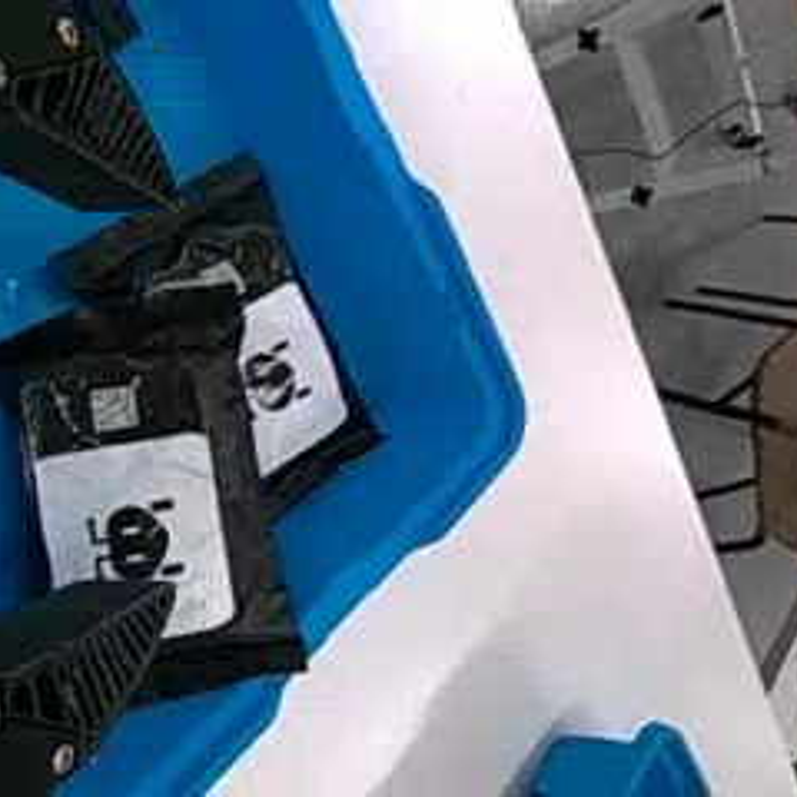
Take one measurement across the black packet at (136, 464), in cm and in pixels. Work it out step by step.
Physical size: about 13.5 cm
Edges: (101, 307), (187, 693)
Size in the image = sqrt((187 - 101)^2 + (693 - 307)^2) = 395 px
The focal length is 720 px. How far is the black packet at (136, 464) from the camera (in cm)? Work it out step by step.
Distance from the camera = focal length * physical size / size in the image = 720 * 13.5 / 395 = 24.6 cm
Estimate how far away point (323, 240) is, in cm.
31.5
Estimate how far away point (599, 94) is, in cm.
171.0
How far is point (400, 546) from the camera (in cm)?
28.7
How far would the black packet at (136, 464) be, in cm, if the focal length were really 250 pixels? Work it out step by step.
Distance from the camera = focal length * physical size / size in the image = 250 * 13.5 / 395 = 8.5 cm
